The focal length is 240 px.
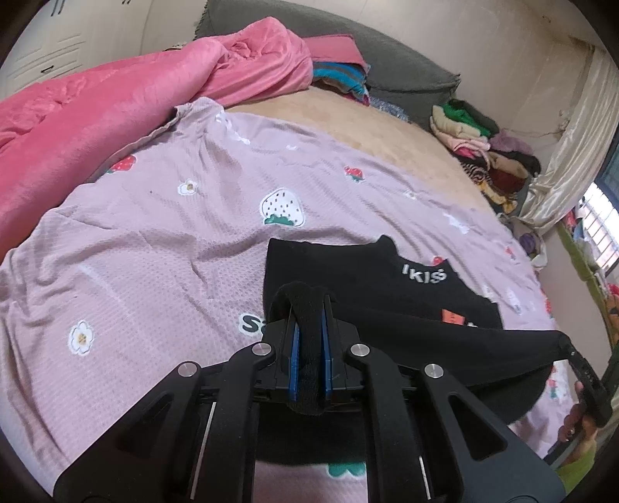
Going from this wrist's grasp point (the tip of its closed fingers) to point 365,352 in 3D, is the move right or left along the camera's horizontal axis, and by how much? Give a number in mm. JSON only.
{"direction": "right", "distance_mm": 19}

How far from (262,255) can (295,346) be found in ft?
0.593

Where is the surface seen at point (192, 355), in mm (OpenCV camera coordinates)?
(-98, 91, 167)

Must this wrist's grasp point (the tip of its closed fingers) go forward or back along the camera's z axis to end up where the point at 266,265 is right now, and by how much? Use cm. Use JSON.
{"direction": "forward", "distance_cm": 10.3}

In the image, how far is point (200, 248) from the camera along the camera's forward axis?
0.215m

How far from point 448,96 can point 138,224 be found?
2.207 m

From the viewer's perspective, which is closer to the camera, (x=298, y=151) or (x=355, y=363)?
(x=355, y=363)

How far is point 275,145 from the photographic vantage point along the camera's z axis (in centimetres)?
45.2

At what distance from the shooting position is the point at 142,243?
0.206m

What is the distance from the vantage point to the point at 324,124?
72.5 centimetres

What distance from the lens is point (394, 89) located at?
4.819 ft

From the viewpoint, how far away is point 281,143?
463 mm

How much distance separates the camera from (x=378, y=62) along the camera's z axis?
1.355 m

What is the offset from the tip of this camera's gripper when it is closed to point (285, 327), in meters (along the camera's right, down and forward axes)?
(-0.009, -0.001, -0.036)

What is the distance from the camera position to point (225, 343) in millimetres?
185

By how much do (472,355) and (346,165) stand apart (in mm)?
446

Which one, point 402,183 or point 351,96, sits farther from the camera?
point 351,96

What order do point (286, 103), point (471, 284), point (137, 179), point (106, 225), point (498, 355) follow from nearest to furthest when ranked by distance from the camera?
point (498, 355) < point (106, 225) < point (137, 179) < point (471, 284) < point (286, 103)

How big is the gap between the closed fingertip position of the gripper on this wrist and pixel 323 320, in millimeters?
31

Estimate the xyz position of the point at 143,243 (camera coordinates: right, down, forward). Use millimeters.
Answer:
(-174, -3, 207)

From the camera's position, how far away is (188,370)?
6.2cm

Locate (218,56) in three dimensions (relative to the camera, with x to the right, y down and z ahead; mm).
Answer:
(-274, -571, 508)

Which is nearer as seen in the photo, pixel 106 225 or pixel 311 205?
pixel 106 225

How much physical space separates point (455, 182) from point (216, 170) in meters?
0.945

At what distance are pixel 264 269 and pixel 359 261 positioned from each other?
117 mm

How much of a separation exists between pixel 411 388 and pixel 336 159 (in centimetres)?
47.8

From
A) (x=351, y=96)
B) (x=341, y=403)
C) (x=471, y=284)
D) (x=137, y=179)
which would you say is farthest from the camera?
(x=351, y=96)
